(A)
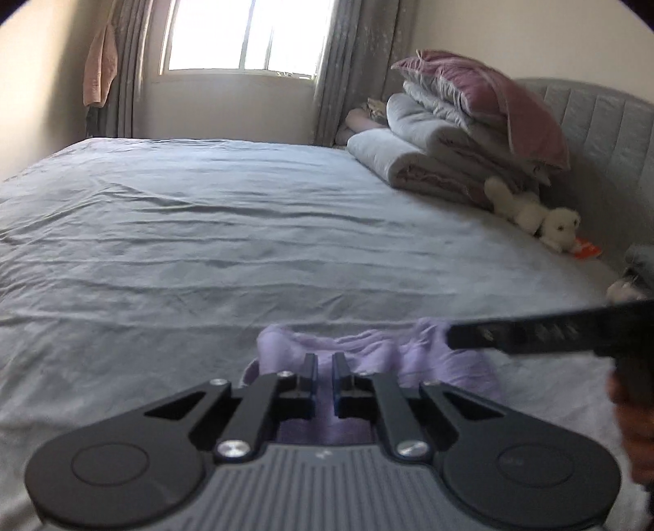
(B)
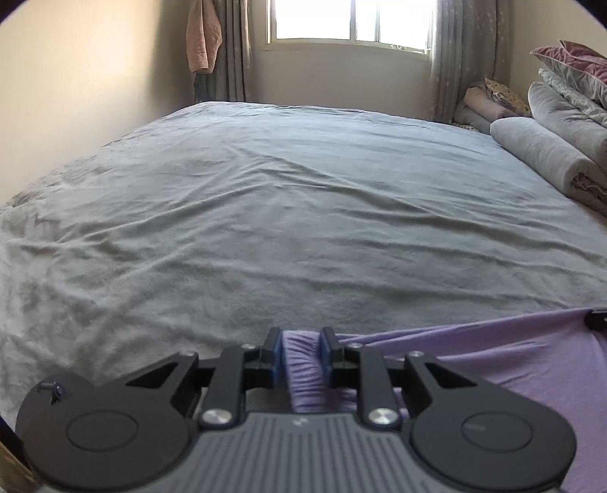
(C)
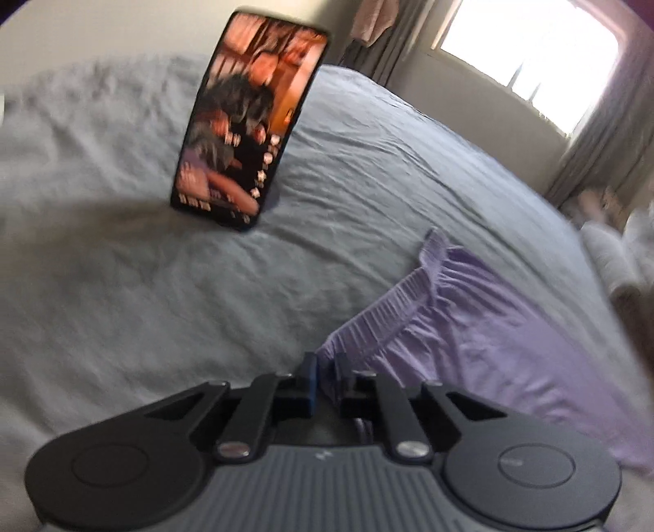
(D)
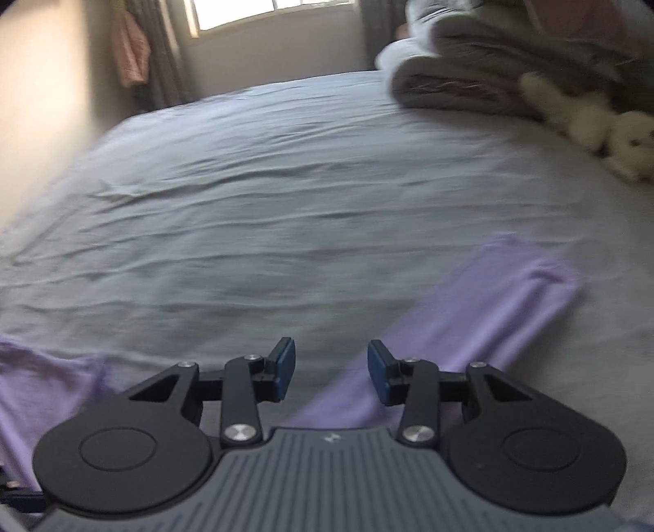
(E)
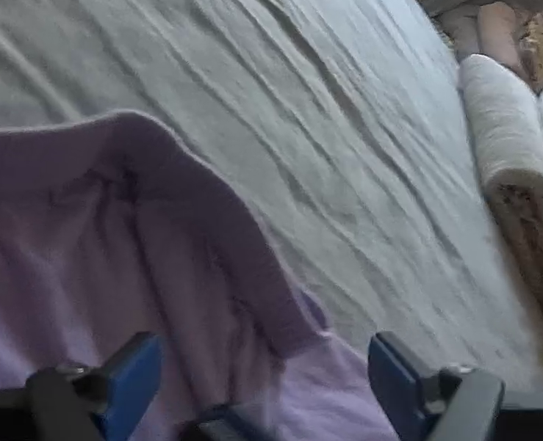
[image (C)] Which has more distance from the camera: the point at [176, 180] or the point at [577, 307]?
the point at [577, 307]
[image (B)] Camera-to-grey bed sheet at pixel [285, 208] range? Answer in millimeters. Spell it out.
three hundred one millimetres
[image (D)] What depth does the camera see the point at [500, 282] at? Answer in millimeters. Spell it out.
two hundred seven millimetres
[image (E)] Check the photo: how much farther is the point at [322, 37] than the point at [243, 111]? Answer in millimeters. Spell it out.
two hundred millimetres
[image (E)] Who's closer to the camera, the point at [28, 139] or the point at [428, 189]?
the point at [28, 139]
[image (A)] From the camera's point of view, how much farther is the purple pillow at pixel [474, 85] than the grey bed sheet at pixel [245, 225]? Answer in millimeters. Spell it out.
one hundred seventy-five millimetres
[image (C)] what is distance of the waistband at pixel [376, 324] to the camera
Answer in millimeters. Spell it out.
one hundred eighty-five millimetres
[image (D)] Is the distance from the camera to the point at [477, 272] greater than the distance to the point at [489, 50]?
no
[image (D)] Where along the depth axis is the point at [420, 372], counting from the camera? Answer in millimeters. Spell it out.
eighty-six millimetres
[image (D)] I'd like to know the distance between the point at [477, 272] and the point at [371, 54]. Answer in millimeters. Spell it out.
two thousand one hundred sixty-four millimetres
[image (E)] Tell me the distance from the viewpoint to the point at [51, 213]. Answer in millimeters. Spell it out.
one hundred sixty-one millimetres
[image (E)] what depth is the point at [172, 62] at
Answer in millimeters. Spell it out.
two hundred eighty-five millimetres
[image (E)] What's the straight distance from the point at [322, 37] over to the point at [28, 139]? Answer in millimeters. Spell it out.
four hundred thirty-three millimetres
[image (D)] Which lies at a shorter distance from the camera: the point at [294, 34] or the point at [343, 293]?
the point at [343, 293]
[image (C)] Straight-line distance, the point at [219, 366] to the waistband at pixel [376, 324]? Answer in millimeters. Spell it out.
ninety-six millimetres
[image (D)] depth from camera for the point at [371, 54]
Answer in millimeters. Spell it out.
one thousand seven hundred thirty-five millimetres
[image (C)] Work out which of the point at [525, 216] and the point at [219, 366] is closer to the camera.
the point at [219, 366]
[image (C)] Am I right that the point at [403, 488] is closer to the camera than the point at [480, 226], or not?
yes
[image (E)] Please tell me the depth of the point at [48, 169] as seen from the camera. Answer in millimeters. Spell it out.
one hundred fifty-seven millimetres
